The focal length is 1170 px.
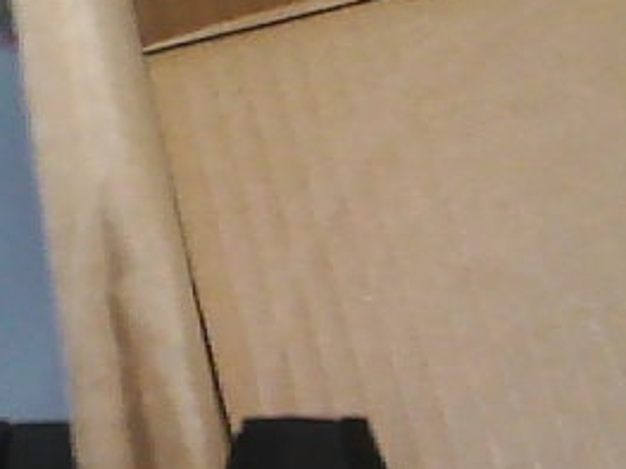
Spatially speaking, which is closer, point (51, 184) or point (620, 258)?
point (51, 184)

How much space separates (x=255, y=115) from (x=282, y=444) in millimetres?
217

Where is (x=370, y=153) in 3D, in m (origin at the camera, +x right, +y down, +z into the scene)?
(0.015, -0.021, 0.310)

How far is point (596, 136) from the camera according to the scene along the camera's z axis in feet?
1.03

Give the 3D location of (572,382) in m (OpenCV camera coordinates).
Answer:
(0.061, 0.035, 0.296)

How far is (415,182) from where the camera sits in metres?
0.31

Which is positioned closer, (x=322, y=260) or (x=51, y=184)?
(x=51, y=184)

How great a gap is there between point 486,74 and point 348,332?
3.10 inches

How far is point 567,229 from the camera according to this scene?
0.31 m

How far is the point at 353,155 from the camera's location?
30.9 cm

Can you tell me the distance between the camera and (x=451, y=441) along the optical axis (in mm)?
290

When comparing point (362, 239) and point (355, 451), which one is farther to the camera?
point (362, 239)

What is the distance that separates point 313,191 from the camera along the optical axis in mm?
306

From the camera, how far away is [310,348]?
0.29m

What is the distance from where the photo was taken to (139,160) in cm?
10.2

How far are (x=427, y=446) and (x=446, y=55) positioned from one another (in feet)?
0.34

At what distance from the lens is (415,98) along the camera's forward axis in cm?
31.5

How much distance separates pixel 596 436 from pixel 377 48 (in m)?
0.11

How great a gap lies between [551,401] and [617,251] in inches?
1.65

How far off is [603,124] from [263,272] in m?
0.10

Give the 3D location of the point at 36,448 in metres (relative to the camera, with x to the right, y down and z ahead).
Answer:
(-0.024, 0.018, 0.100)
